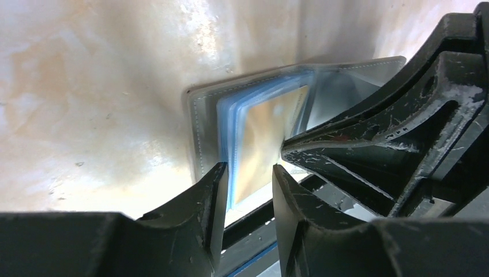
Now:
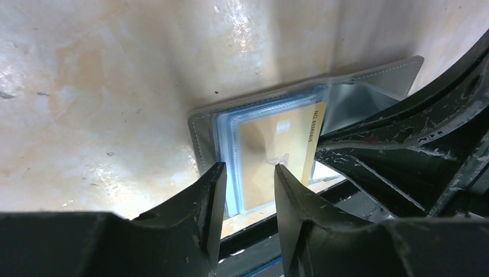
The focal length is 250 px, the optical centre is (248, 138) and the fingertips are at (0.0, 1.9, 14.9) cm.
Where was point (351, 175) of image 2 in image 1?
[323, 173]
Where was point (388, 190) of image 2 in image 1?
[358, 183]
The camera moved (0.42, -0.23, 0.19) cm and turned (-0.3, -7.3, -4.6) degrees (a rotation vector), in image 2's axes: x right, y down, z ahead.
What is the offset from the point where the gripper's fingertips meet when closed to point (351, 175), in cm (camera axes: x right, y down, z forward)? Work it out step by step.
Match in image 1: (323, 173)
Lens distortion: small
Without the rotation = (323, 173) rotated by (0.3, 7.3, 4.6) degrees = (356, 181)
Disparity in y = 181 − 175 = 6 px, too small to triangulate
Depth ≈ 16.2 cm
Right of the camera = (x − centre x) × depth / focal length = (351 − 248) × 16.2 / 250 = 6.7 cm
Down from the camera = (y − centre y) × depth / focal length = (175 − 138) × 16.2 / 250 = 2.4 cm
Offset = (right, down, depth) − fingertips = (6.7, 2.4, 16.2) − (0.0, 1.9, 14.9) = (6.7, 0.5, 1.3) cm
Would closing now pinch that exact spot? no
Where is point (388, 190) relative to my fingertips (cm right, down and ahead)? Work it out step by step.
Match in image 1: (358, 183)
Lens distortion: small
Without the rotation = (358, 183) rotated by (0.3, 7.3, 4.6) degrees = (394, 195)
Disparity in x = 394 − 388 = 6 px, too small to triangulate
Depth ≈ 14.7 cm
Right of the camera = (x − centre x) × depth / focal length = (388 − 248) × 14.7 / 250 = 8.2 cm
Down from the camera = (y − centre y) × depth / focal length = (190 − 138) × 14.7 / 250 = 3.1 cm
Offset = (right, down, depth) − fingertips = (8.2, 3.1, 14.7) − (0.0, 1.9, 14.9) = (8.2, 1.2, -0.2) cm
Would closing now pinch that exact spot? no
